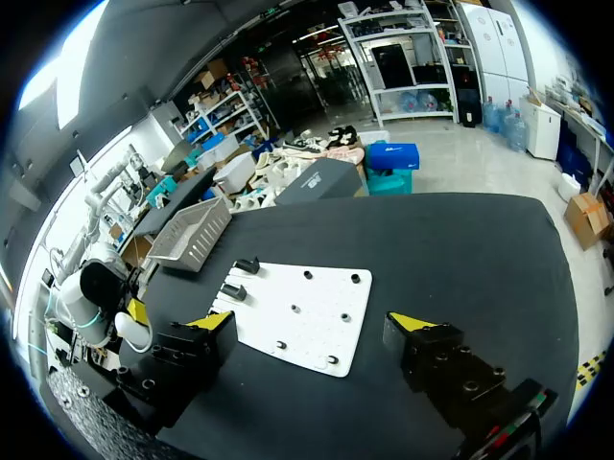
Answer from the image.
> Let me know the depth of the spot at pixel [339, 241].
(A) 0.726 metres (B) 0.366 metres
(B)
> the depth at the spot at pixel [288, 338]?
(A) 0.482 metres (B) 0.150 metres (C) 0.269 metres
(C)
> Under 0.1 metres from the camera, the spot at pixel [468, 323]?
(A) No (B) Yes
(A)
